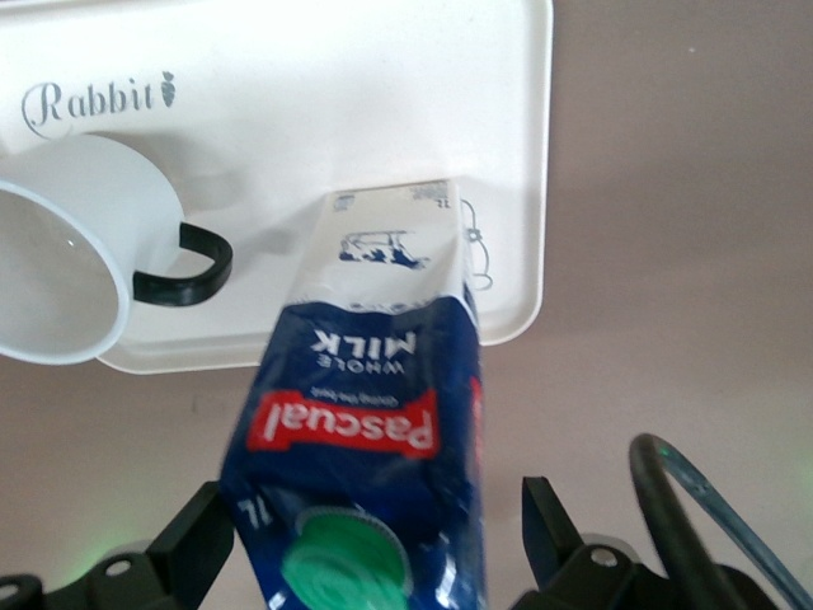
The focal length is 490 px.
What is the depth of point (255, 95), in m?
0.249
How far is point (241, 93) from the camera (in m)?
0.249
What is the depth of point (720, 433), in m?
0.392
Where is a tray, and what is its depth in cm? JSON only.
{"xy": [275, 108], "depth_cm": 25.3}
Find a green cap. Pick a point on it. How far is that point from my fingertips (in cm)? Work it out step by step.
Where the fingertips would meet: pixel (377, 486), depth ≈ 16.4 cm
Green cap: pixel (346, 562), depth ≈ 12.1 cm
Ahead = object depth − fingertip depth = 12.1 − 16.4 = -4.3 cm
Right of the fingertips ≈ -0.5 cm
Down from the fingertips ≈ 0.4 cm
Total distance = √(ahead² + right² + down²) = √((-4.3)² + (-0.5)² + 0.4²) = 4.3 cm
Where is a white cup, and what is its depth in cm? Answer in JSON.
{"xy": [94, 228], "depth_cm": 20.2}
